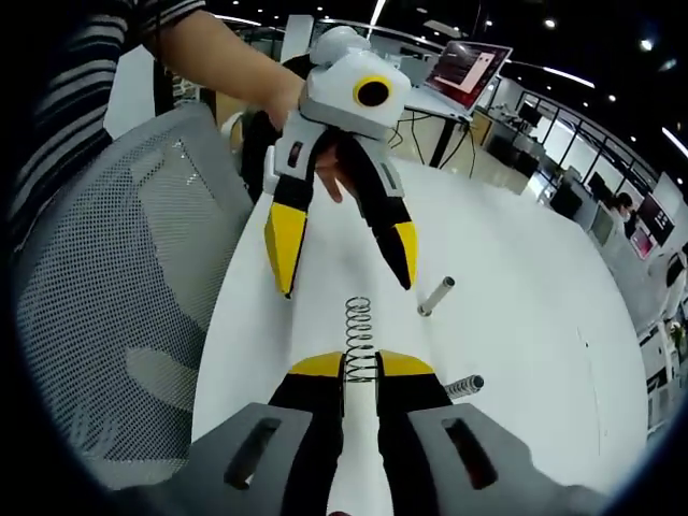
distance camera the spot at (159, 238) The camera is 15.9 cm from the spot at (159, 238).
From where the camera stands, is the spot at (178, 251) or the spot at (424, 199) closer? The spot at (178, 251) is closest.
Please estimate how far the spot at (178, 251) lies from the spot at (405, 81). Around 25.2 cm, point to point.
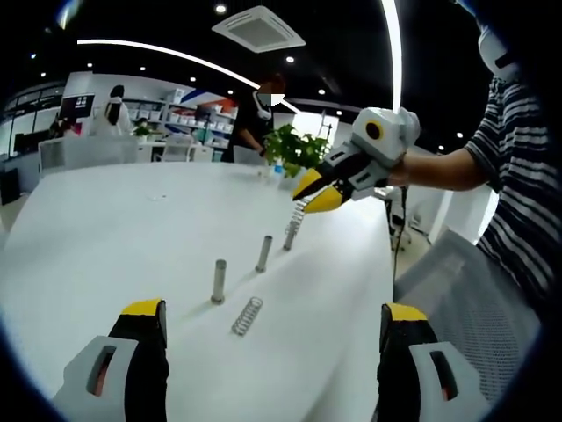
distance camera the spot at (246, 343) The camera is 15.7 cm from the spot at (246, 343).
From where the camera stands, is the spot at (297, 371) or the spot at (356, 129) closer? The spot at (297, 371) is closest.
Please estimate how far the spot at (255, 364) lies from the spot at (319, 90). Around 517.4 cm, point to point.
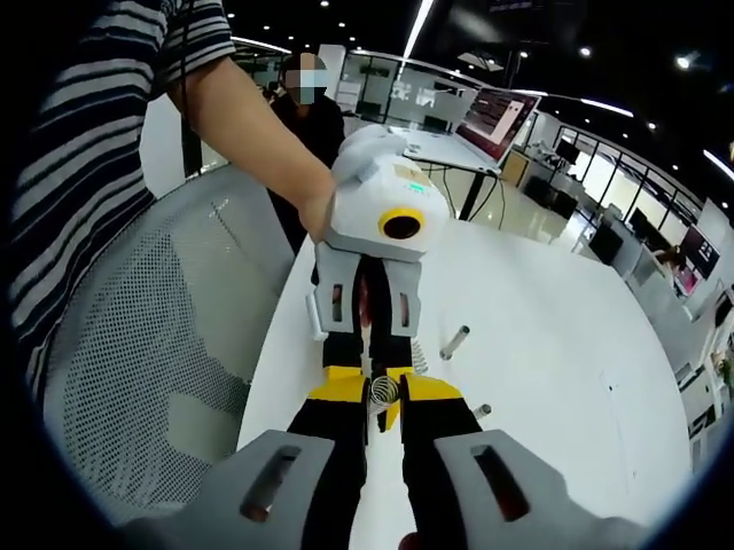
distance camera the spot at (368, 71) The camera is 370.0 cm from the spot at (368, 71).
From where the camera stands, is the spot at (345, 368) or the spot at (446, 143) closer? The spot at (345, 368) is closest.
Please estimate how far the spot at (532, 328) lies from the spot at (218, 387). Around 46.5 cm, point to point.
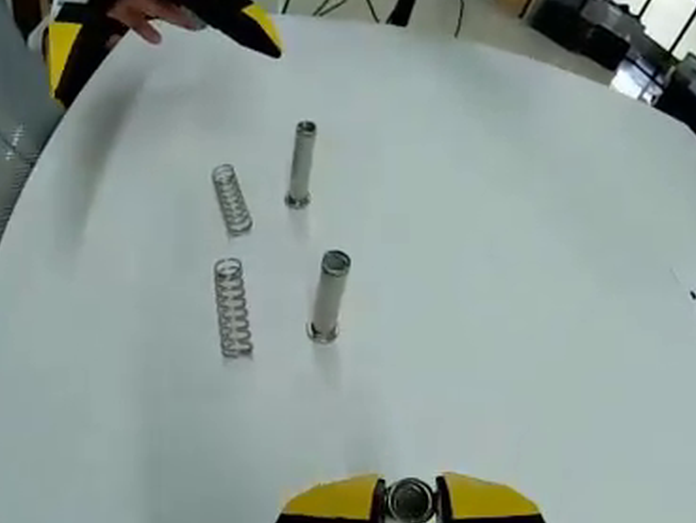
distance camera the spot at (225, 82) The camera is 34.9 cm from the spot at (225, 82).
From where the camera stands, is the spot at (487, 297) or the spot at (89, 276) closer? The spot at (89, 276) is closest.
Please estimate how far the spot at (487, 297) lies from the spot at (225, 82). Around 30.7 cm, point to point.
